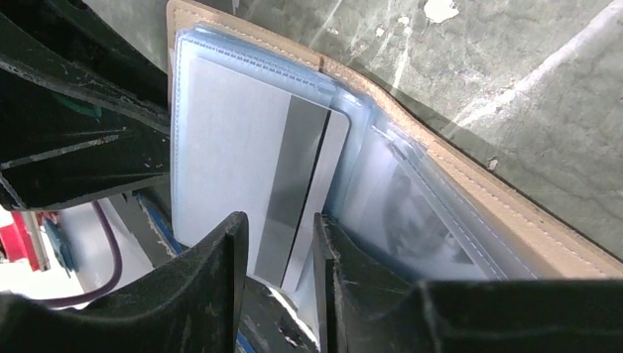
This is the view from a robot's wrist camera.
- Which is nearer in depth, the spot at pixel x=527, y=6 or the spot at pixel x=99, y=104?
- The spot at pixel x=527, y=6
- Which is nearer in depth, the spot at pixel x=436, y=172 or the spot at pixel x=119, y=228?
- The spot at pixel x=436, y=172
- Please report the distance between the lens and the spot at pixel x=359, y=256.
- 10.1 centimetres
- Estimate depth: the spot at pixel x=445, y=108.
- 10.6 centimetres
- Depth to the spot at pixel x=479, y=126, please.
- 10.1 centimetres
- Estimate how far the spot at pixel x=445, y=108 lies from the spot at pixel x=527, y=6 in the physical scene.
- 2.9 centimetres
